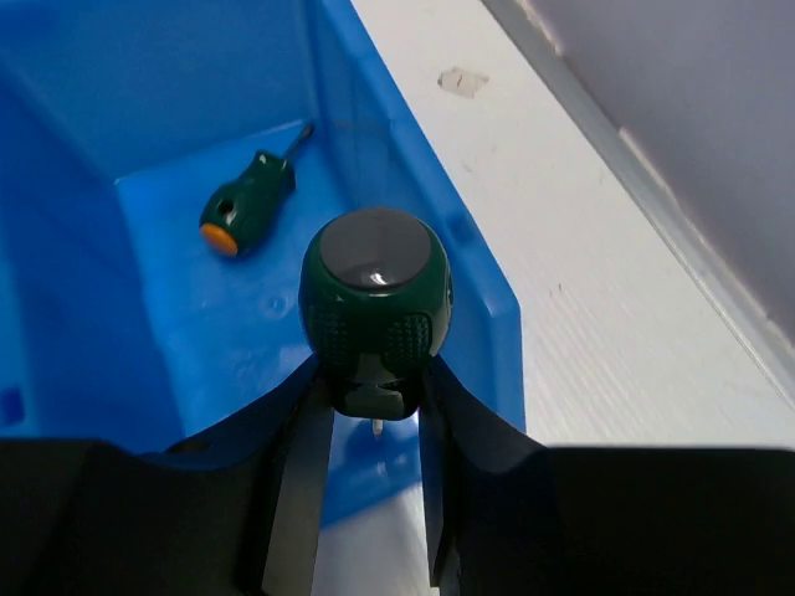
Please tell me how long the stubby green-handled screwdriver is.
0.055 m.
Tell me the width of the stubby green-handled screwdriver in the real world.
0.035 m.
